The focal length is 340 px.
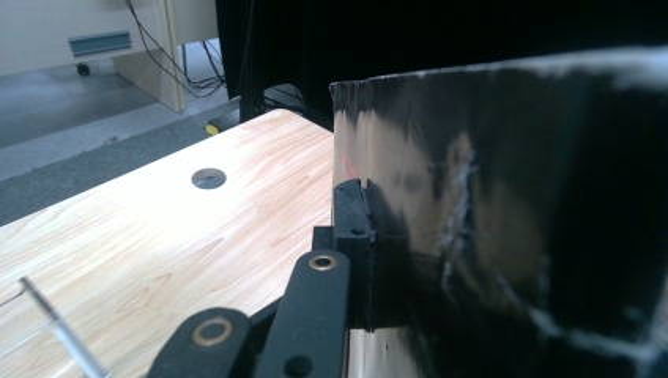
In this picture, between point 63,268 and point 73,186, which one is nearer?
point 63,268

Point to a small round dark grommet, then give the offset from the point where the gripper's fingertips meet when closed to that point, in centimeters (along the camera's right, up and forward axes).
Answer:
(210,177), offset (-19.6, 2.5, 39.9)

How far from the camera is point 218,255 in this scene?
0.409 m

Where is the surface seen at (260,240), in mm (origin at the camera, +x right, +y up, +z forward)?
(-94, -65, 437)

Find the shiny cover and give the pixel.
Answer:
(506, 221)

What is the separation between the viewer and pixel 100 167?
52.09 inches

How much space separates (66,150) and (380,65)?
1309 mm

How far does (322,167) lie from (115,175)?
3.606 feet

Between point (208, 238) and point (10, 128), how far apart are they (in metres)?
1.567

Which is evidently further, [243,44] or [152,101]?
[152,101]

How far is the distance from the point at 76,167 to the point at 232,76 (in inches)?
28.32

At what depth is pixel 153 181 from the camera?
486 millimetres

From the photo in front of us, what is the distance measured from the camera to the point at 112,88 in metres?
1.774

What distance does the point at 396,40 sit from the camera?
1.305 metres

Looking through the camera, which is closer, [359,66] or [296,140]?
[296,140]

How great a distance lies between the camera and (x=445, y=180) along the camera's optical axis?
0.061 meters

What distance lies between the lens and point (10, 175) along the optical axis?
1.218m

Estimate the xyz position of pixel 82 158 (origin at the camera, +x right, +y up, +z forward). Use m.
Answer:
(-1.000, 0.123, 1.347)

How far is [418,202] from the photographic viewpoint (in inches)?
2.82
